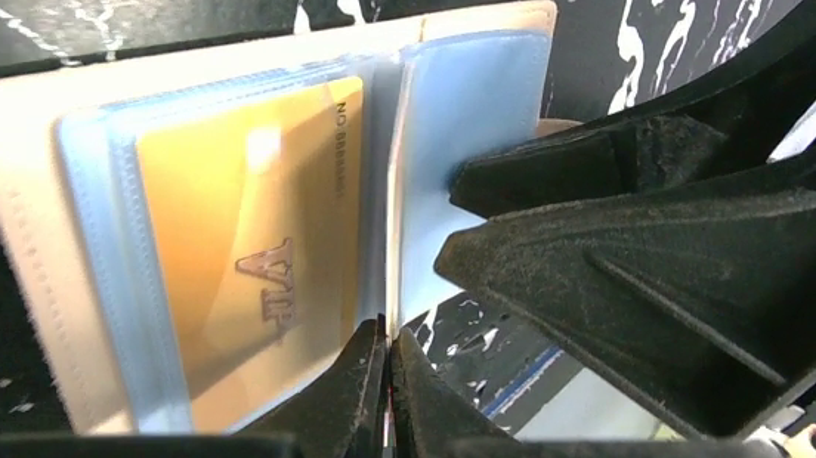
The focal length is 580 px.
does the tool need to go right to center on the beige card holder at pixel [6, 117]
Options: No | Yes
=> No
